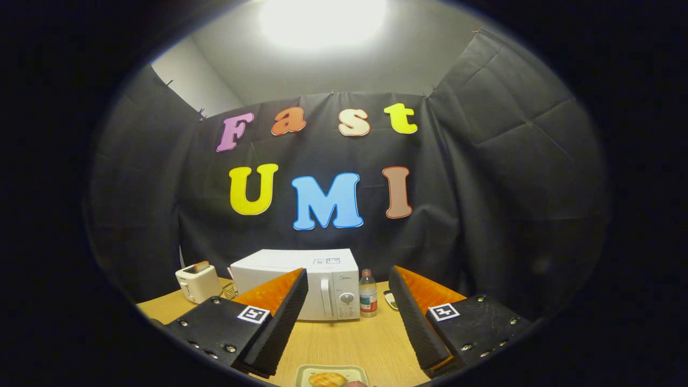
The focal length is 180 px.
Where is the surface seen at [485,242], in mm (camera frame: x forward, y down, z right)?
(546, 197, 565)

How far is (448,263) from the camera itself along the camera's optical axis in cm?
74.3

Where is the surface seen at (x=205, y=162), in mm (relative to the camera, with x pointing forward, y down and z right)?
(863, -298, -968)

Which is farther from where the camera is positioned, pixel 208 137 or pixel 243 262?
pixel 208 137

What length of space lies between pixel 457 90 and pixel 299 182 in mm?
1018

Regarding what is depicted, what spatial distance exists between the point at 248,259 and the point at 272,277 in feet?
0.51

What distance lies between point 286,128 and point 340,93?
45.7 cm

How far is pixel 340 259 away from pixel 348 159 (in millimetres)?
580

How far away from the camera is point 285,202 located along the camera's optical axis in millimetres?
862

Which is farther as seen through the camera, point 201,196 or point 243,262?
point 201,196

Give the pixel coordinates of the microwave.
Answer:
(311, 285)

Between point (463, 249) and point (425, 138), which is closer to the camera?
point (463, 249)

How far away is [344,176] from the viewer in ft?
2.86

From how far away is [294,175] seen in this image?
2.900 ft

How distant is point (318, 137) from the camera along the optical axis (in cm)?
90.6

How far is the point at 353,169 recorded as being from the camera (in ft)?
2.90

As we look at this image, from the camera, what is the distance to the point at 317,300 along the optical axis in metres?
0.43

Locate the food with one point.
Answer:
(328, 379)

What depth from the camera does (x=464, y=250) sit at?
67.0cm
